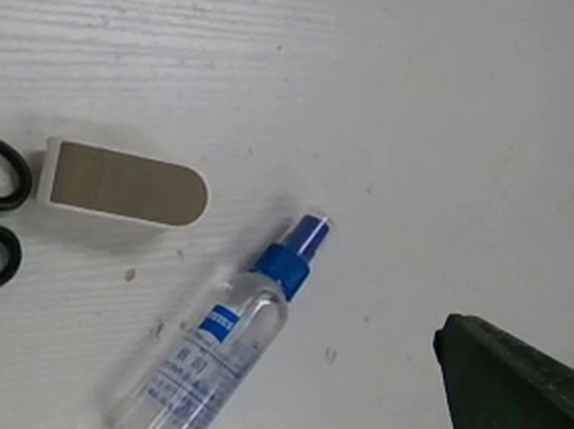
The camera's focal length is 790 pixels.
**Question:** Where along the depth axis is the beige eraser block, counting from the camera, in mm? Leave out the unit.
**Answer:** 296

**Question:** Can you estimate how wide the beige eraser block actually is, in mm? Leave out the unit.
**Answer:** 24

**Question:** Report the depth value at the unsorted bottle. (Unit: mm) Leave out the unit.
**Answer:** 318

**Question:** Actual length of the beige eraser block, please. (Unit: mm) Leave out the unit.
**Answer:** 63

